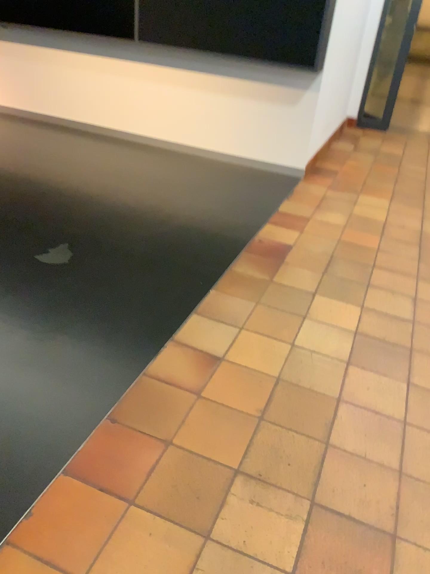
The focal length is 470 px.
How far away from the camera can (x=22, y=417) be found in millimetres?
1661

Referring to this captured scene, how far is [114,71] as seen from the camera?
4.44 m

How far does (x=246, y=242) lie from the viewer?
9.77 ft

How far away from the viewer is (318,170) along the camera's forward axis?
433 centimetres

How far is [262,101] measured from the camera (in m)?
4.04

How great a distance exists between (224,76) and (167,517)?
3.57 meters

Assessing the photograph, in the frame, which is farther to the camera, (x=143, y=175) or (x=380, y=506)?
(x=143, y=175)

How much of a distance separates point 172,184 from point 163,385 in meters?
2.24

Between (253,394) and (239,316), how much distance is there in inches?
20.6

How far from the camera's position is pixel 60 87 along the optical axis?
15.7ft

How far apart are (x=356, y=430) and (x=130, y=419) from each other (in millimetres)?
826

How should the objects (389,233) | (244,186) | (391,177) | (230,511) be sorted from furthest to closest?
(391,177) > (244,186) > (389,233) > (230,511)

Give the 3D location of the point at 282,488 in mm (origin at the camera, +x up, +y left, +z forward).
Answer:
(-661, -216, 1510)

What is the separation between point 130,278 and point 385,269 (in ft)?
4.95

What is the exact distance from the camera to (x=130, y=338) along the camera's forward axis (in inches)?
82.3

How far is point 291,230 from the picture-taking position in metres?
3.17

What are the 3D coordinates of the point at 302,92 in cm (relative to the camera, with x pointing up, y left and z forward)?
(154, -72, 386)

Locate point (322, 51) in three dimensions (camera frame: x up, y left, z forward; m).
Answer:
(1.77, -0.84, 3.68)

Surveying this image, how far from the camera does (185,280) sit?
254 centimetres

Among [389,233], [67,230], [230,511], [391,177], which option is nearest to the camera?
[230,511]

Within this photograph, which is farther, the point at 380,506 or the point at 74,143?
the point at 74,143

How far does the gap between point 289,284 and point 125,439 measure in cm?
131

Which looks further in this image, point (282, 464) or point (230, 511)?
point (282, 464)
